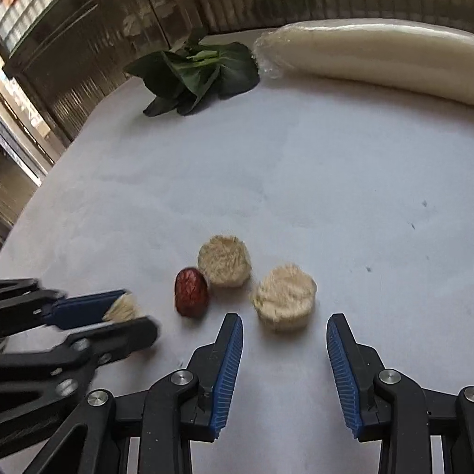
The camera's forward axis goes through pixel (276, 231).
Estimate where the long white radish is relative to the camera in 3D, returning x, y, z in mm with axes x right, y down, z forward. (116, -161, 179)
